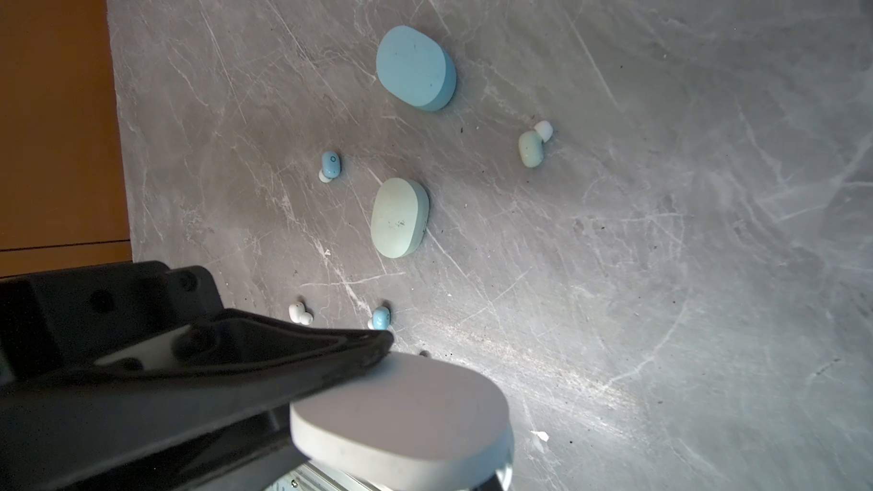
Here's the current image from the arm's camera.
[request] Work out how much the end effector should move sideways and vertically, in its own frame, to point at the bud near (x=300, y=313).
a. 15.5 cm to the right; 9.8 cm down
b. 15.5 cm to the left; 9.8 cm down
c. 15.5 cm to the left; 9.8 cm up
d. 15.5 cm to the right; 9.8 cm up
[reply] b
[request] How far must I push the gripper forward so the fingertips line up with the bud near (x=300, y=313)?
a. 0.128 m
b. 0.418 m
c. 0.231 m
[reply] c
